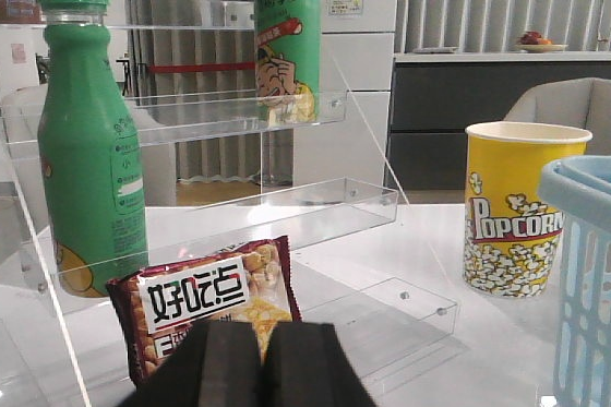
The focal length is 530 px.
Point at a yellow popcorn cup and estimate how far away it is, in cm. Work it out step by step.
Pixel: (512, 228)
Edge pixels: (518, 297), (529, 124)
Size in the image = √((529 − 518)² + (297 − 124)²) = 173 px
True size ≈ 19.4 cm
Depth = focal length × true size / size in the image = 530 × 19.4 / 173 = 59.4 cm
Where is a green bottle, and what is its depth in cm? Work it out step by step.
Pixel: (87, 135)
Edge pixels: (39, 152), (138, 139)
Size in the image = √((138 − 39)² + (152 − 139)²) = 100 px
True size ≈ 6.4 cm
Depth = focal length × true size / size in the image = 530 × 6.4 / 100 = 33.9 cm
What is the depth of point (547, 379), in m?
0.452
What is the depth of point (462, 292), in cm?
60.8
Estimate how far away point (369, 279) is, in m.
0.646
